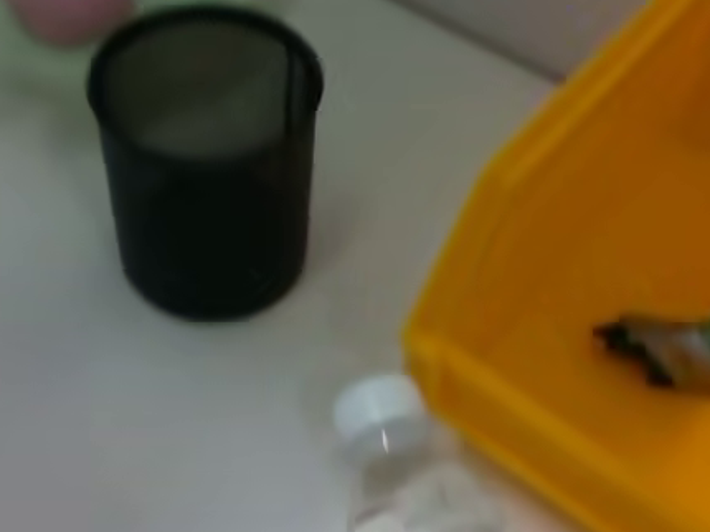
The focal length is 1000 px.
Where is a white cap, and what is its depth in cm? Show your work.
Location: (377, 400)
Edge pixels: (334, 418), (419, 389)
Size in pixels = sqrt((419 - 334)**2 + (418 - 389)**2) = 90 px
True size ~ 3.3 cm
Depth = focal length * true size / size in pixels = 1000 * 3.3 / 90 = 36.7 cm
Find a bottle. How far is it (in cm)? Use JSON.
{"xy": [428, 527], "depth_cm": 35.3}
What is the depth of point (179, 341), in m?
0.399
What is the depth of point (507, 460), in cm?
34.7
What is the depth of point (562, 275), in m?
0.429
